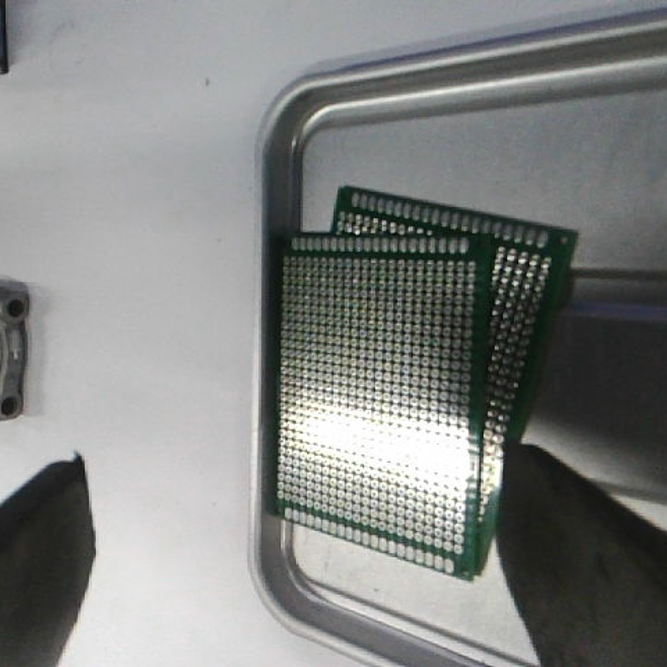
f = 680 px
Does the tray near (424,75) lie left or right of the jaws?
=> Right.
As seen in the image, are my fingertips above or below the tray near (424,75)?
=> Below.
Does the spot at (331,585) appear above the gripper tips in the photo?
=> No.
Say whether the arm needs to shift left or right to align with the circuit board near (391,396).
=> Right.
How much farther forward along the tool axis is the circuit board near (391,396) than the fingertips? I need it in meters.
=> Approx. 0.056 meters.
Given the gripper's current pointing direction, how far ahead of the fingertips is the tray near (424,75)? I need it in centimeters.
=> Approx. 7.1 centimeters.
